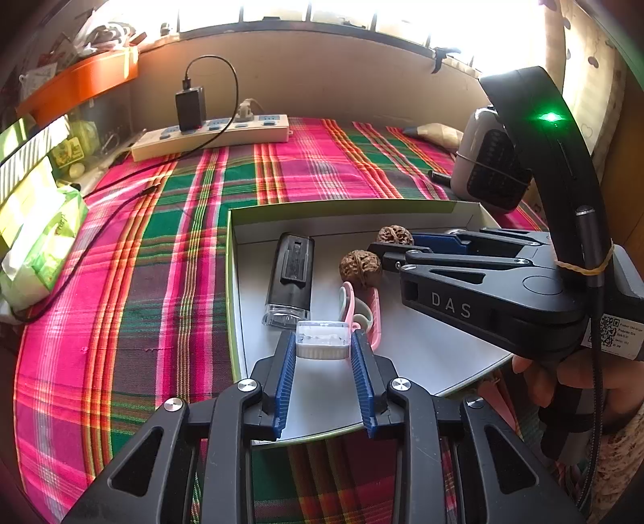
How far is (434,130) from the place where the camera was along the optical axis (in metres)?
0.403

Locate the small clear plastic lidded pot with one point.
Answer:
[322, 340]

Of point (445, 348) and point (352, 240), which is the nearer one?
point (445, 348)

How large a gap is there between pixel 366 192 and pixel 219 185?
0.522ft

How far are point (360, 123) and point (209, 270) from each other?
1.412 feet

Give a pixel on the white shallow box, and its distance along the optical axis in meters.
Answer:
(422, 350), 0.147 meters

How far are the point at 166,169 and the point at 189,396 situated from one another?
28.5cm

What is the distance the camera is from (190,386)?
117 millimetres

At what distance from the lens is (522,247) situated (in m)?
0.110

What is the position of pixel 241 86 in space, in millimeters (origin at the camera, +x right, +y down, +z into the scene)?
(-165, -387, 387)

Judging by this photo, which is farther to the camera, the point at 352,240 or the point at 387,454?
the point at 352,240

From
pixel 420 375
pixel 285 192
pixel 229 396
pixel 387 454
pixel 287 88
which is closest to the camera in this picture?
pixel 229 396

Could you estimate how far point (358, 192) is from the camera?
0.253 metres

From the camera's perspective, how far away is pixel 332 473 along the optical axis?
98mm

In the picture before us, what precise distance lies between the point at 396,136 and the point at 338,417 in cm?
47.9

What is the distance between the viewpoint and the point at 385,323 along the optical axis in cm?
15.7

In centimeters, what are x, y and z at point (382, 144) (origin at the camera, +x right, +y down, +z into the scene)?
(10.2, -21.8, 37.0)

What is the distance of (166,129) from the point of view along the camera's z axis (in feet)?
0.979

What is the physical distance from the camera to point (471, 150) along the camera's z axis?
23.0 centimetres
